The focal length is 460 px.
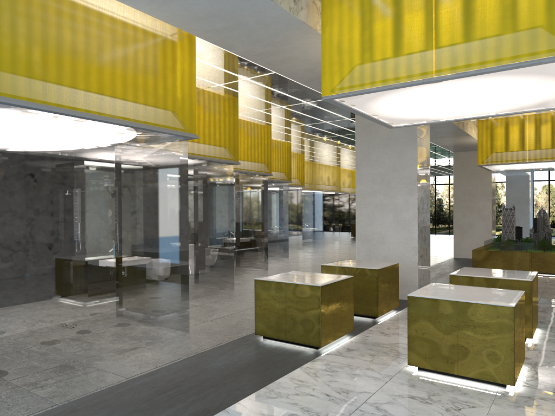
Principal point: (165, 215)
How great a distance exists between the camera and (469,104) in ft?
25.0

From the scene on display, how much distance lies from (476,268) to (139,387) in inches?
313

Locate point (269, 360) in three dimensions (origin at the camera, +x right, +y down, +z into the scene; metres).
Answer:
(1.68, 2.35, 7.47)

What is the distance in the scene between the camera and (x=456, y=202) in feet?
77.1

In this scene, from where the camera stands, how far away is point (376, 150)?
1294 cm

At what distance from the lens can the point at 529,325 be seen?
831 cm

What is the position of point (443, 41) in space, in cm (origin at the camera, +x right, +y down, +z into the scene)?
(364, -226, 604)

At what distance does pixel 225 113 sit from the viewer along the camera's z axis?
539 inches

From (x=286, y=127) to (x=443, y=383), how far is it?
14421mm

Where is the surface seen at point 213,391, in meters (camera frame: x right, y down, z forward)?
(0.64, 2.36, 6.20)

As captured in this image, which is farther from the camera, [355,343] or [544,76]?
[355,343]

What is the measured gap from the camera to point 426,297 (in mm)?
6731

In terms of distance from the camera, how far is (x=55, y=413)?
555 centimetres

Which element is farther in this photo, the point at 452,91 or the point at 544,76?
the point at 452,91

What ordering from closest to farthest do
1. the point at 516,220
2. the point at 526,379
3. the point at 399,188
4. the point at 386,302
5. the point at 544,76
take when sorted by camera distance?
the point at 544,76 < the point at 526,379 < the point at 386,302 < the point at 399,188 < the point at 516,220

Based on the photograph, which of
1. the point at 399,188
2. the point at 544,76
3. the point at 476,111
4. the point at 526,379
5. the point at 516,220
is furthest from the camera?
the point at 516,220

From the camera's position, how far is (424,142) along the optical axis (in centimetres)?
1278

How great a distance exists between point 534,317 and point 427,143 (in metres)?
5.91

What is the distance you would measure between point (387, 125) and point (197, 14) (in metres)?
4.79

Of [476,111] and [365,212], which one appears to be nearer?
[476,111]

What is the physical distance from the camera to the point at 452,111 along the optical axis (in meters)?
8.15

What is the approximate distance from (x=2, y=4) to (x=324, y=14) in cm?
471

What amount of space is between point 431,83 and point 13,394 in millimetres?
6978
